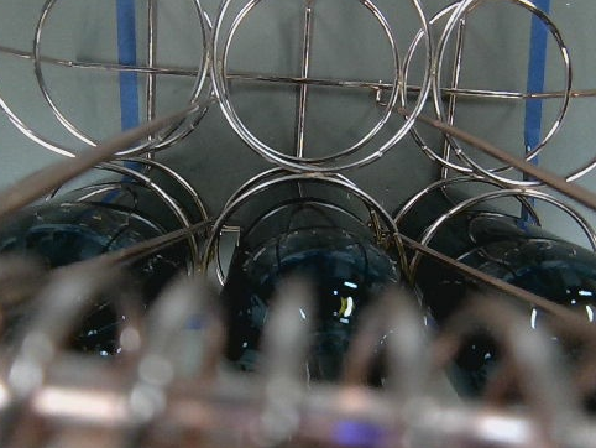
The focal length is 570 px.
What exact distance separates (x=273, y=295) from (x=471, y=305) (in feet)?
0.238

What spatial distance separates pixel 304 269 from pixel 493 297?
2.68 inches

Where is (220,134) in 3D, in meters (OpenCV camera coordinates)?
(-0.045, -0.052, 0.336)

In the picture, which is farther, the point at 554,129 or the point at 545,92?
the point at 545,92

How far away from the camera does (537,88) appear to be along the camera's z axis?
1.115 ft

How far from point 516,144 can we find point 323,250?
20.6cm

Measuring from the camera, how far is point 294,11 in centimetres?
32.5

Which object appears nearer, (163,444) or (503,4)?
(163,444)

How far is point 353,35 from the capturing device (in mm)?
329

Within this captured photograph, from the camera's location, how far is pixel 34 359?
114 mm

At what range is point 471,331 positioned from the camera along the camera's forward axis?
199mm

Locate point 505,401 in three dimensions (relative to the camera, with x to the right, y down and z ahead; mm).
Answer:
(63, 54, 172)

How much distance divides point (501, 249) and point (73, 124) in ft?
0.807

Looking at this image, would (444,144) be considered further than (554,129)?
Yes

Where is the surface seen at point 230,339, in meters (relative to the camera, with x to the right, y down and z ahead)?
(-0.023, 0.039, 0.191)

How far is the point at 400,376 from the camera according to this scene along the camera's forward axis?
0.165 metres

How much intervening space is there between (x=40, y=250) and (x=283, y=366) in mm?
84

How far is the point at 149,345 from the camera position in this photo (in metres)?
0.167

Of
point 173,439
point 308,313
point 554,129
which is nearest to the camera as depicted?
point 173,439

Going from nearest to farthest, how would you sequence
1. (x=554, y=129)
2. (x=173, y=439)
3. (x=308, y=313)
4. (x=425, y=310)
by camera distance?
(x=173, y=439) < (x=308, y=313) < (x=425, y=310) < (x=554, y=129)

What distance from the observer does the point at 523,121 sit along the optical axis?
34.3 cm

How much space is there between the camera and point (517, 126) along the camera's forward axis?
13.51 inches

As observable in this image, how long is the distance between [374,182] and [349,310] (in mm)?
178
